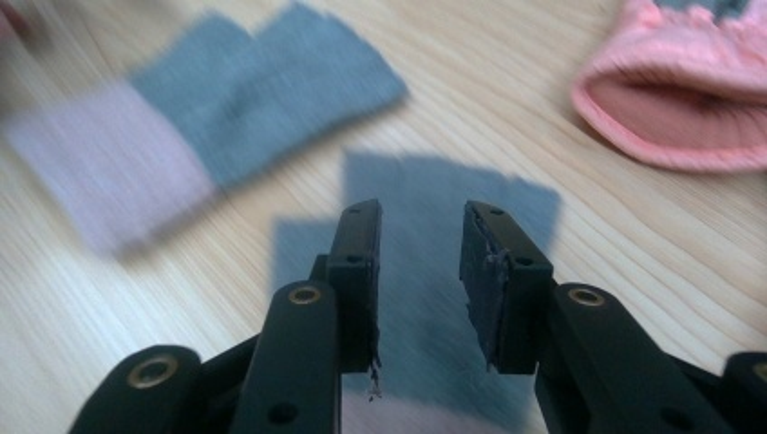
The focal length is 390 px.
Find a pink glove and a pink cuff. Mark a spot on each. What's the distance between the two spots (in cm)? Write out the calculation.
Pink glove: pixel (670, 87), depth ≈ 16.7 cm
Pink cuff: pixel (118, 167), depth ≈ 16.1 cm
Gap across the image ≈ 23.5 cm
Depth gap = 16.7 − 16.1 = 0.6 cm
Total distance = √(gap across the image² + depth gap²) = √(23.5² + 0.6²) = 23.5 cm
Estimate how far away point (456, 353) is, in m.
0.14
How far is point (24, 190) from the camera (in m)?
0.17
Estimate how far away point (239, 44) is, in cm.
20.3
